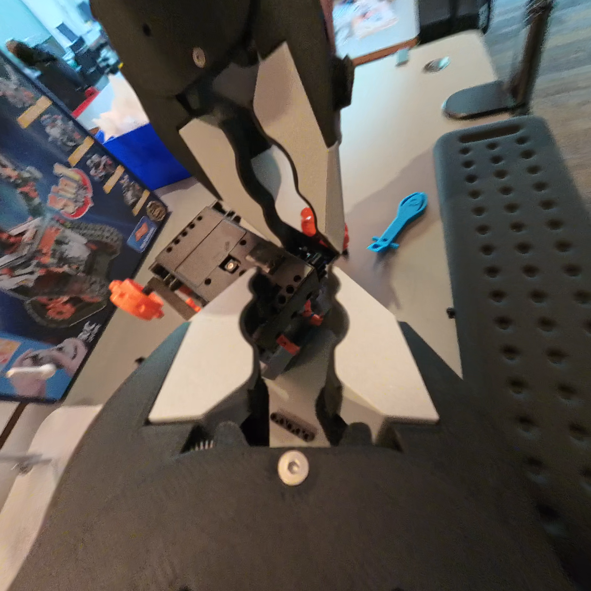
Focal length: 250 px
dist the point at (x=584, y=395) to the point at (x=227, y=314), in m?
0.209
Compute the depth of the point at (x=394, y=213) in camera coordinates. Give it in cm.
27.7
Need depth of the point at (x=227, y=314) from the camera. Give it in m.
0.097
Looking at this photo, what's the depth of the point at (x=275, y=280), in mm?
154
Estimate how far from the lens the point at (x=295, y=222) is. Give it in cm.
32.1
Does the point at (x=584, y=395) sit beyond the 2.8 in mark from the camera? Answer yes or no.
yes
